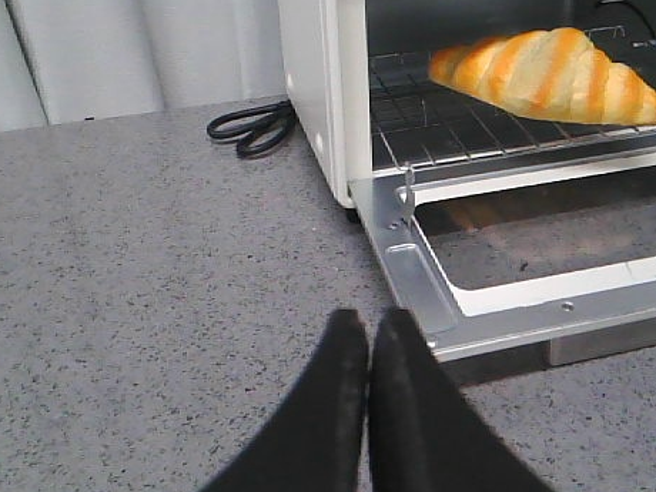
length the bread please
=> 140 millimeters
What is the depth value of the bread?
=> 440 millimeters
